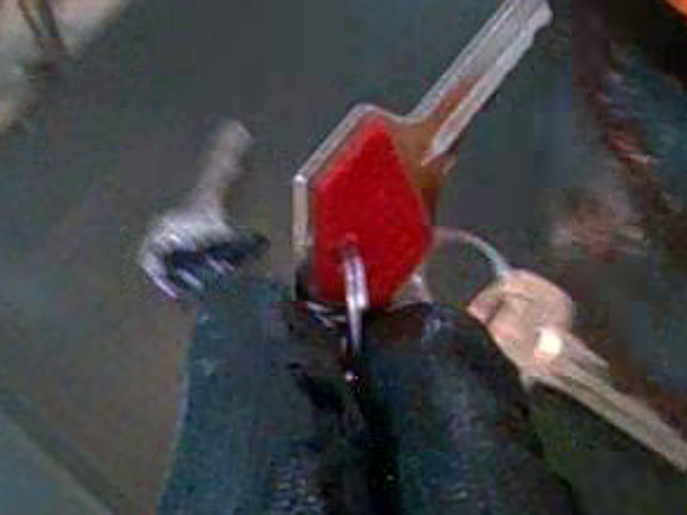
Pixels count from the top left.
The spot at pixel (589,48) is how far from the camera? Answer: 23.9 cm
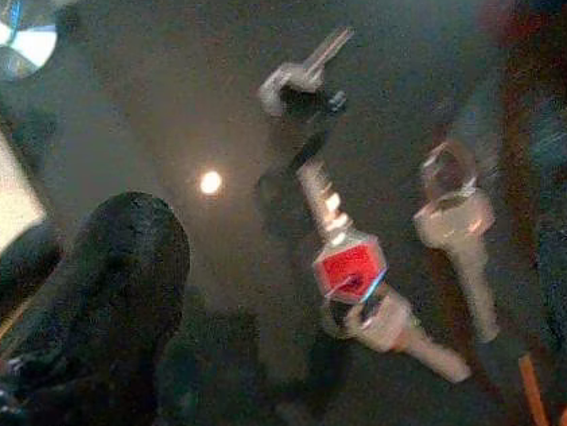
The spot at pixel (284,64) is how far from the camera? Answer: 20.7 cm
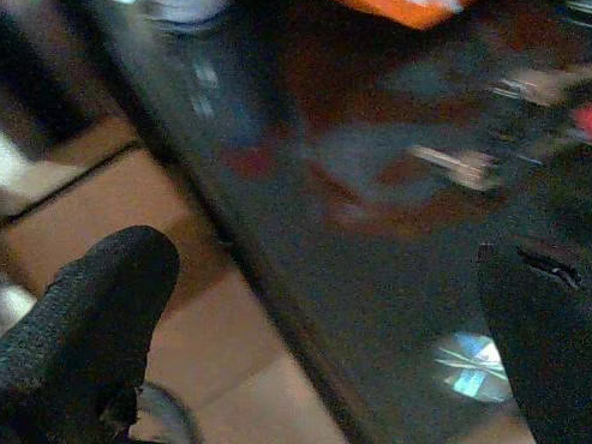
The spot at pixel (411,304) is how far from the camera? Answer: 24.5 cm
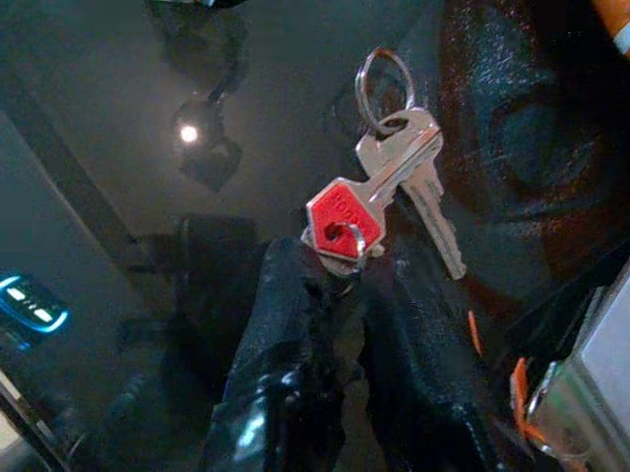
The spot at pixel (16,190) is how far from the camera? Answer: 9.2 cm
